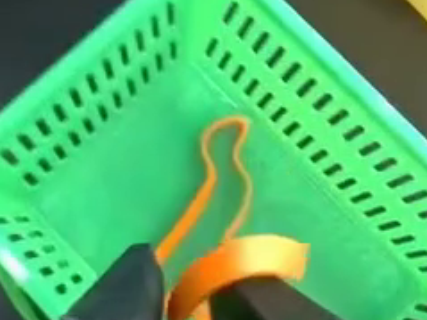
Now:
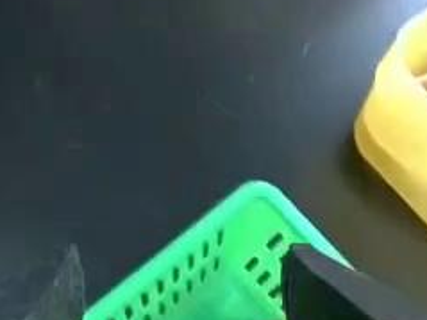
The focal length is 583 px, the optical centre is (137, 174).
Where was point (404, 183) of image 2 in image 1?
out of view
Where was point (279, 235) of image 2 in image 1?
[235, 4]
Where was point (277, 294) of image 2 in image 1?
[238, 79]
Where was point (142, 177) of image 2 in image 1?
out of view
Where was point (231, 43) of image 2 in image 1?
out of view
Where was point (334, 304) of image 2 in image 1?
on the gripper
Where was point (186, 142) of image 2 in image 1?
out of view
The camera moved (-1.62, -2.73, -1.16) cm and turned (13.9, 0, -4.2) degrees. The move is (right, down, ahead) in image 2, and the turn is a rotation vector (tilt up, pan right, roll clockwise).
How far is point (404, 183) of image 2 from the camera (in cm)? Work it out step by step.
In image 1: out of view, so can't triangulate
Estimated depth ≈ 25.1 cm
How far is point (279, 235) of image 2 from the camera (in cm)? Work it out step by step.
In image 1: (235, 4)
Lens distortion: small
Corrected for the turn = (235, 4) rotated by (-13.9, 0, 4.2) degrees = (238, 157)
Disparity in y = 157 − 235 = -78 px
Pixels from centre = 157 − 174 = -17 px
Depth = (focal length × move down − pixels from centre × move ahead) / disparity = (583 × (-2.73) − (-17) × (-1.16)) / (-78) = (-1591.59 − 19.72) / (-78) = -1611.31 / (-78) = 20.7 cm
